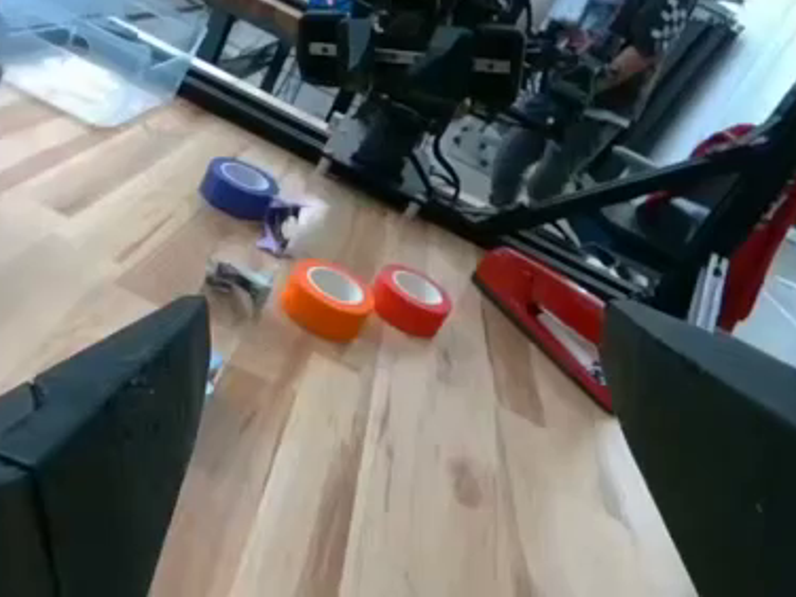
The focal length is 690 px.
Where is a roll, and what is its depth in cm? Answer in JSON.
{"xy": [324, 299], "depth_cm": 45.6}
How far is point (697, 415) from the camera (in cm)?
8.3
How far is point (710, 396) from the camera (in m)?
0.08
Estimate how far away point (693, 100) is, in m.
4.39
